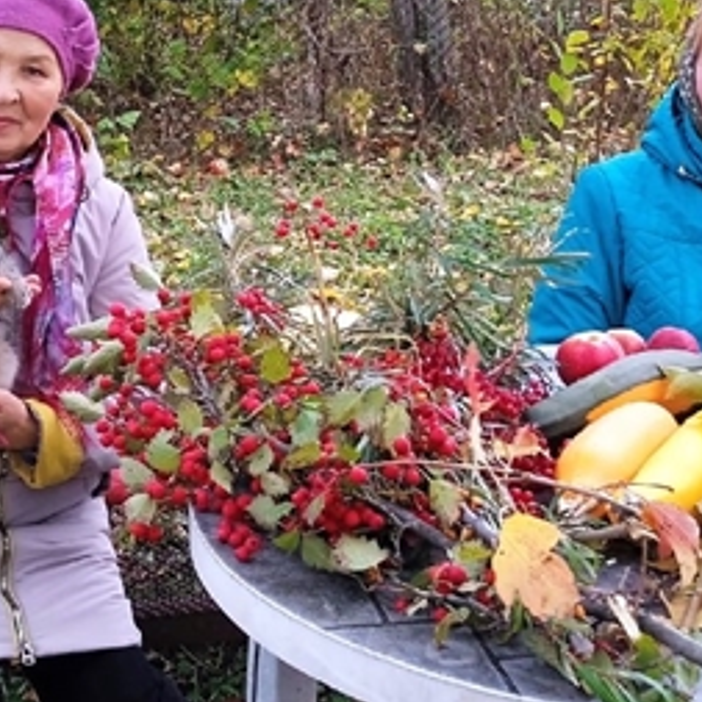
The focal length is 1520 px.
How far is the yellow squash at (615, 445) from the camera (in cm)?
171.8
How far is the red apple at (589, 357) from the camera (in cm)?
200.4
